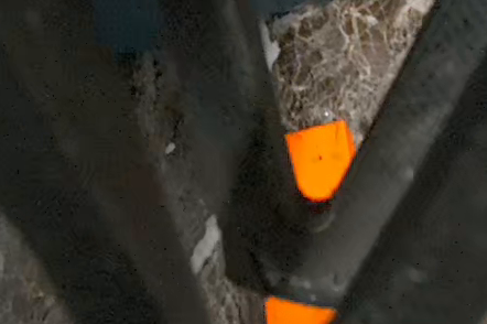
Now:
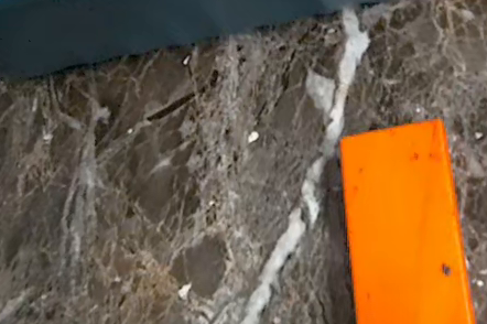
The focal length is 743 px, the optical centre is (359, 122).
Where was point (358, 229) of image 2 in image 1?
hidden
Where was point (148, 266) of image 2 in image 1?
hidden
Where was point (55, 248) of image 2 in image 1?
out of view
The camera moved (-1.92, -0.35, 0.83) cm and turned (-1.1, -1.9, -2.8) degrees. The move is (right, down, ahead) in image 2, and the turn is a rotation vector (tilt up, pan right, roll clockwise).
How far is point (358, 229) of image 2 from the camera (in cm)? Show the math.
Same point in image 1: hidden, so can't triangulate
Depth ~ 19.3 cm
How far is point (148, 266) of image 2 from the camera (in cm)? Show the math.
Same point in image 1: hidden, so can't triangulate
Depth ~ 21.9 cm
